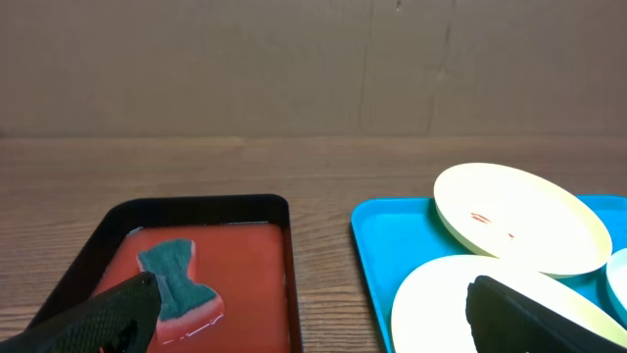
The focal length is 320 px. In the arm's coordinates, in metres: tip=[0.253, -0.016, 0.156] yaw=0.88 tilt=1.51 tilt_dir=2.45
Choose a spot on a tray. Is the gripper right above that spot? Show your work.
Tray: pixel (404, 238)
Going straight down, the gripper lands: below the image
Gap right in the image ≈ 0.111 m
Gap up in the image ≈ 0.217 m
Image right, in the arm's axes = (cos(yaw), sin(yaw)) = (cos(0.88), sin(0.88)) = (0.637, 0.771)
Image up, in the arm's axes = (-sin(yaw), cos(yaw)) = (-0.771, 0.637)
Move = gap right * image right + gap up * image up = 0.111 * (0.637, 0.771) + 0.217 * (-0.771, 0.637) = (-0.097, 0.224) m
Goal = tip + move = (0.253, -0.016) + (-0.097, 0.224) = (0.156, 0.208) m
Distance to move = sqrt((-0.097)^2 + 0.224^2) = 0.244 m
Lined up (within 0.02 m)? 0.244 >= 0.02, so no
